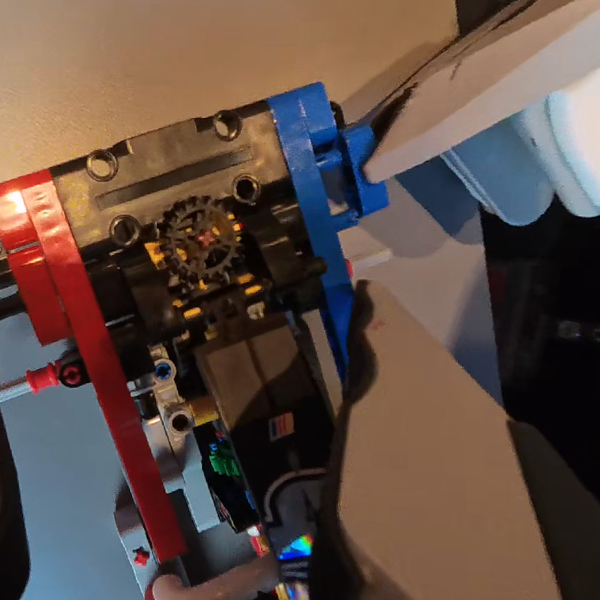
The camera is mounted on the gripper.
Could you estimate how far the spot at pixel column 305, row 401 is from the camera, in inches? 5.3
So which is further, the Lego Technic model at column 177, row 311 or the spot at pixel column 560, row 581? Lego Technic model at column 177, row 311
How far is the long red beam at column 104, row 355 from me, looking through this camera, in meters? 0.128
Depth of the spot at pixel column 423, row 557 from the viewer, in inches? 2.8
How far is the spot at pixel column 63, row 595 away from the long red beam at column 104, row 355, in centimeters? 10.3
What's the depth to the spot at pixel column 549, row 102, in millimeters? 161
